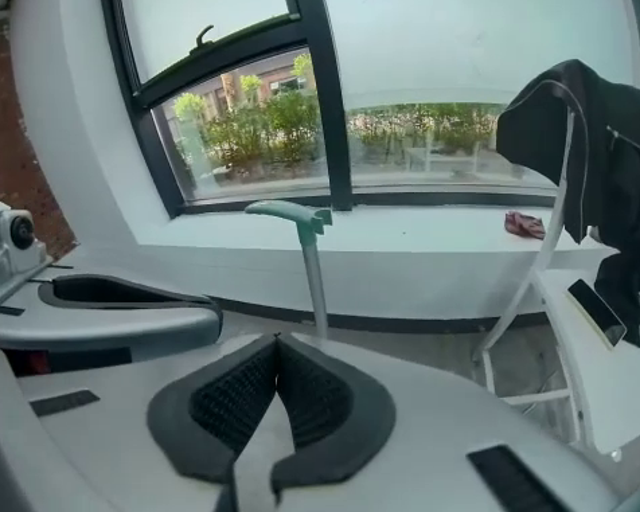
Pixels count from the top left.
Prompt: How much distance separates the camera from the curved white sill at pixel <417, 256>, in millimetres? Answer in a sentence.
Response: The distance between the lens and the curved white sill at pixel <417, 256> is 582mm.

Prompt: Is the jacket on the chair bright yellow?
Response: No, it's black.

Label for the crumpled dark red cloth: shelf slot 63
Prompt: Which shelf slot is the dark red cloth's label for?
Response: The label gives shelf slot 63.

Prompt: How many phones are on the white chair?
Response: One phone.

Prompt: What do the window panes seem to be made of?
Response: The window panes seem to be made of glass.

